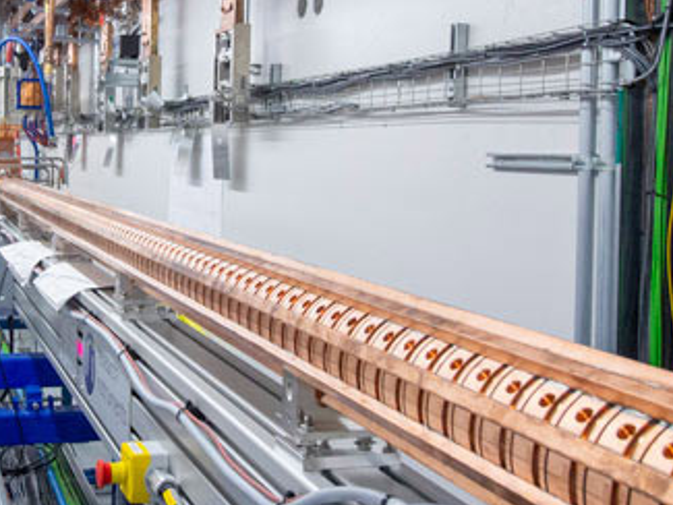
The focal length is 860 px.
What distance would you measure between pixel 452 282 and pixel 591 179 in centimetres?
70

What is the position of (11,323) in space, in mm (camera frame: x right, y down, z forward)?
(-1044, 234, 2644)

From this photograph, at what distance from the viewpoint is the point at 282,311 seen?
1.16m

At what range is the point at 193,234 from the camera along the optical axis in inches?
72.2

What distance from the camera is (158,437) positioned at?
1.26 meters

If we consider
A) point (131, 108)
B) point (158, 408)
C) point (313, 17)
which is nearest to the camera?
point (158, 408)

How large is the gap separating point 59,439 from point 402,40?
1819 millimetres

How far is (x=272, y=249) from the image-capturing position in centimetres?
389

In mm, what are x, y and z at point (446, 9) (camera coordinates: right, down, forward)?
(345, -797, 2858)

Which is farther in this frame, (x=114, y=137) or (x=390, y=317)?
(x=114, y=137)

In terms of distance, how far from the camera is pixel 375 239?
318 centimetres

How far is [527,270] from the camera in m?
2.53

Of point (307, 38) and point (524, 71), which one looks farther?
point (307, 38)

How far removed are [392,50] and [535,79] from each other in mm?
748

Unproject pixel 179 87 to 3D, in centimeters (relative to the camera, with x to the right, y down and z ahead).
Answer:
(-100, -105, 533)

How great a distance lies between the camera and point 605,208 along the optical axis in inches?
86.1

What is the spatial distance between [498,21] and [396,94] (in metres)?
0.55

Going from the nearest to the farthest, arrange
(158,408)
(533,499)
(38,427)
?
(533,499) → (158,408) → (38,427)

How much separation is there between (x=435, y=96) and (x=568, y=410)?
7.39 ft

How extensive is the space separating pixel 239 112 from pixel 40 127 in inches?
71.2

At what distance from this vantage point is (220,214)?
4440mm

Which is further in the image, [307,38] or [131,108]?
[131,108]

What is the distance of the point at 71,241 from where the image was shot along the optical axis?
6.87ft
